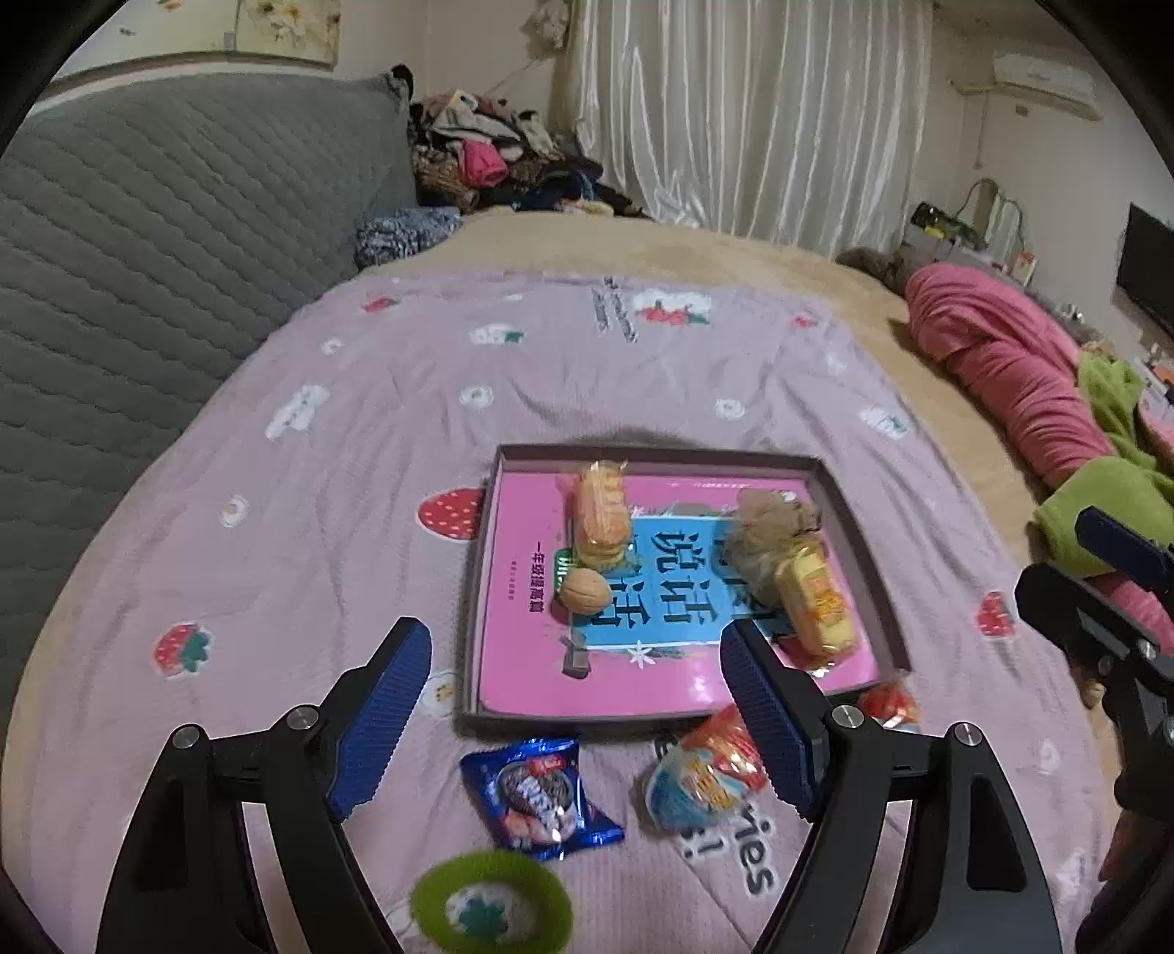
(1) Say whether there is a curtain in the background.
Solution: Yes, there is.
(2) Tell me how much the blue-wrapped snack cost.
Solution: The photo can't show what the blue-wrapped snack cost.
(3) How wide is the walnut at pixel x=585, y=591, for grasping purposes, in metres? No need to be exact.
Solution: 0.03 metres
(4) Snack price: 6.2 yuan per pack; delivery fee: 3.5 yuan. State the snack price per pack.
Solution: 6.2 yuan
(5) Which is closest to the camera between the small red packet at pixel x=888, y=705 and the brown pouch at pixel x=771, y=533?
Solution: The small red packet
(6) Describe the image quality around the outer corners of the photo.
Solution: The corners are dark and cut off by a rounded black border.
